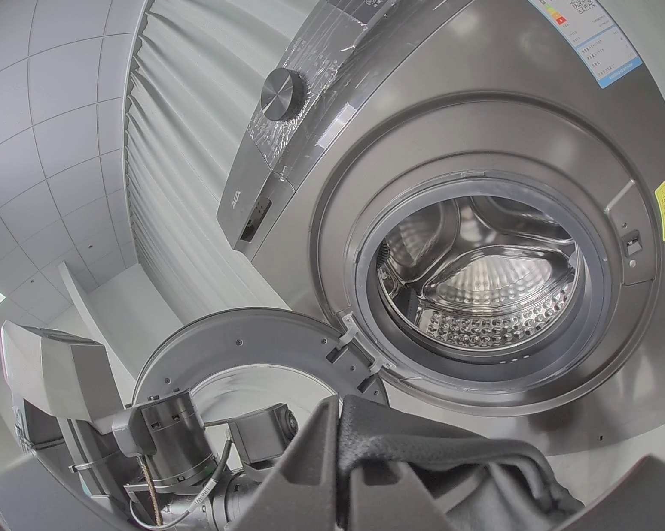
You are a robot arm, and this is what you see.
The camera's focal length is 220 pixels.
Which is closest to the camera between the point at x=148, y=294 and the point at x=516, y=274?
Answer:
Checking the point at x=148, y=294 against the point at x=516, y=274, the one with less depth is the point at x=516, y=274.
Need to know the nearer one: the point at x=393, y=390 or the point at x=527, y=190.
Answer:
Between the point at x=393, y=390 and the point at x=527, y=190, the lens is nearest to the point at x=527, y=190.
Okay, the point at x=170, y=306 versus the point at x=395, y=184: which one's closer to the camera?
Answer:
Depth-wise, of the point at x=170, y=306 and the point at x=395, y=184, the nearer is the point at x=395, y=184.
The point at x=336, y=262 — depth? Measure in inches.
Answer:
Along the camera's viewing axis, the point at x=336, y=262 is 12.7 in out.
